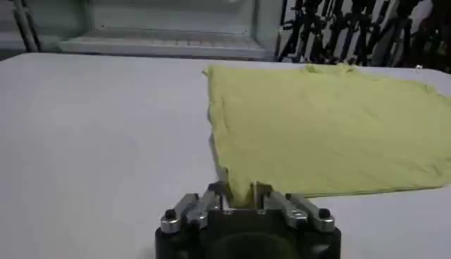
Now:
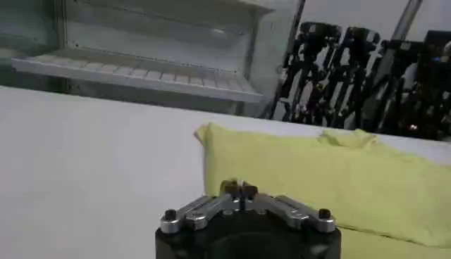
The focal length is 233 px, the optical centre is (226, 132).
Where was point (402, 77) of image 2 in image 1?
[409, 17]
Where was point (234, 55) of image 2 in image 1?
[240, 17]
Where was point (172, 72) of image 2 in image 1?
[186, 39]
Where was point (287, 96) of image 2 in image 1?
[294, 52]
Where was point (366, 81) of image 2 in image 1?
[374, 28]
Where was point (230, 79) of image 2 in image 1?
[238, 39]
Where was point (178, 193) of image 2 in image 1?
[192, 97]
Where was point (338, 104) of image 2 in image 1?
[343, 53]
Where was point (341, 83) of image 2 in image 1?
[345, 31]
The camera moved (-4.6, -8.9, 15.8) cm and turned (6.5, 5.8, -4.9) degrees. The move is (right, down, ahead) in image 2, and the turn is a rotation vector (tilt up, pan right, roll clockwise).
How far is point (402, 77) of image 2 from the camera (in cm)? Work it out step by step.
Same point in image 1: (409, 17)
Lens distortion: small
Corrected for the turn = (409, 17) rotated by (-6.5, -5.8, 4.9) degrees = (374, 68)
Shift in x = 374 - 402 = -28 px
Pixels from centre = 374 - 226 = 148 px
Depth = (focal length * move right - pixels from centre * move ahead) / shift = (233 * (-4.6) - 148 * 15.8) / (-28) = (-1071.8 - 2338.4) / (-28) = -3410.2 / (-28) = 121.8 cm
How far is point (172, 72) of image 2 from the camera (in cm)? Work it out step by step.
Same point in image 1: (186, 39)
Lens distortion: small
Corrected for the turn = (186, 39) rotated by (-6.5, -5.8, 4.9) degrees = (170, 63)
Shift in y = 63 - 72 = -9 px, too small to triangulate
Estimated depth ≈ 102.7 cm
